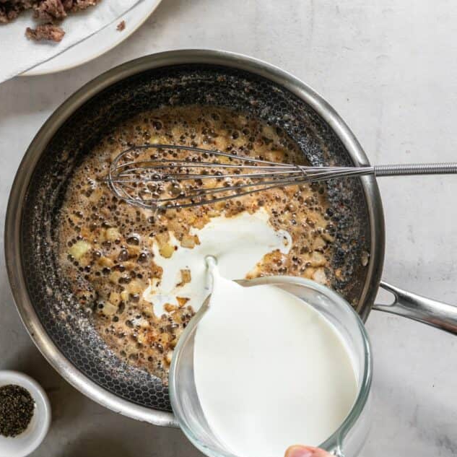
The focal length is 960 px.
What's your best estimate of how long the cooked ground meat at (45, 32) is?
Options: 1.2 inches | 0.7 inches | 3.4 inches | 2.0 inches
1.2 inches
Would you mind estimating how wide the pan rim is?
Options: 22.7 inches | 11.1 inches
11.1 inches
